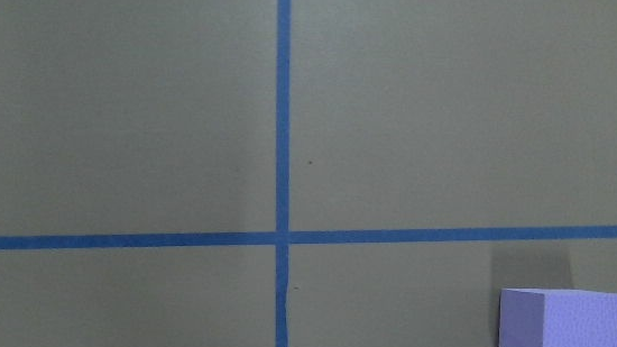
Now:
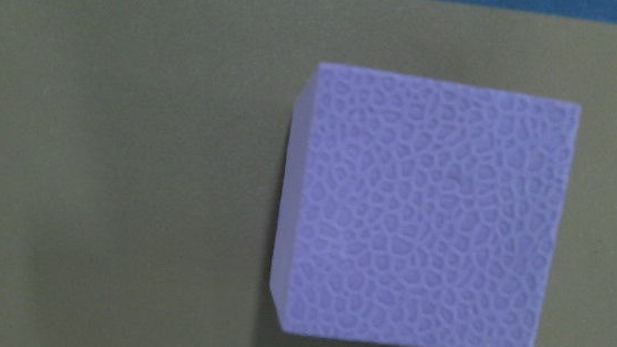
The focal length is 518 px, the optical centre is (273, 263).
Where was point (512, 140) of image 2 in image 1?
[609, 311]
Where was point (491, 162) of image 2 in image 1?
[604, 319]
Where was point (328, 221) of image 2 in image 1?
[553, 345]
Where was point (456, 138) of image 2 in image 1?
[591, 313]
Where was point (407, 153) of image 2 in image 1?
[576, 319]
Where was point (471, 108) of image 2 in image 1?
[595, 302]
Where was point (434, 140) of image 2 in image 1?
[584, 314]
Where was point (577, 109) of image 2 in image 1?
out of view
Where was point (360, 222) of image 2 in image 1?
[564, 344]
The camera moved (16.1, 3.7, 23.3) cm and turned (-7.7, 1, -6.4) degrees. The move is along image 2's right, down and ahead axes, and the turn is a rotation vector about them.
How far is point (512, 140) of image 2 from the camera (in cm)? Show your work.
In image 1: (609, 311)
Lens distortion: small
Corrected for the turn = (609, 311) rotated by (7.7, -1, 6.4) degrees = (590, 277)
Shift in y = 277 - 140 = 137 px
Pixels from centre = 277 - 263 = 14 px
Depth = (focal length * move down - pixels from centre * move ahead) / shift = (518 * 3.7 - 14 * 23.3) / 137 = (1916.6 - 326.2) / 137 = 1590.4 / 137 = 11.6 cm
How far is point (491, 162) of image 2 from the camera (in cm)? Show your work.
In image 1: (604, 319)
Lens distortion: small
Corrected for the turn = (604, 319) rotated by (7.7, -1, 6.4) degrees = (584, 284)
Shift in y = 284 - 162 = 122 px
Pixels from centre = 284 - 263 = 21 px
Depth = (focal length * move down - pixels from centre * move ahead) / shift = (518 * 3.7 - 21 * 23.3) / 122 = (1916.6 - 489.3) / 122 = 1427.3 / 122 = 11.7 cm
